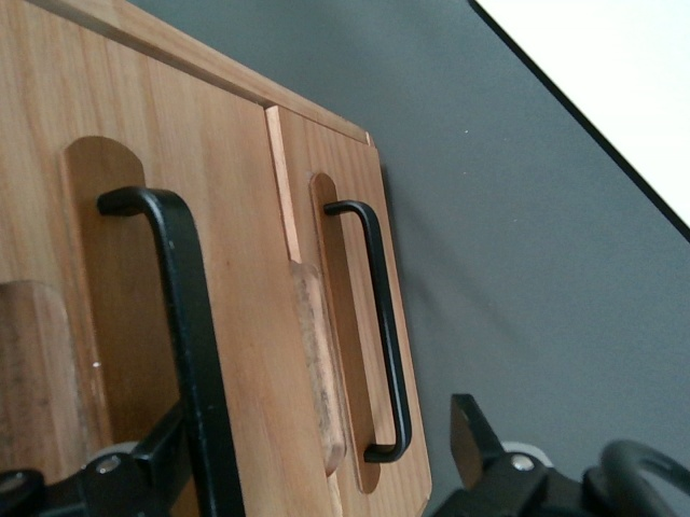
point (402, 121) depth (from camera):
15 in
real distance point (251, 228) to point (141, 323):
3 in
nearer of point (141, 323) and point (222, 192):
point (141, 323)
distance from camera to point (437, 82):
14 in
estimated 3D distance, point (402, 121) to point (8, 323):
13 in
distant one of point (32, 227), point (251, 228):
point (251, 228)
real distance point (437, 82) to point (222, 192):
10 in
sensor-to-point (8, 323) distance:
4 in
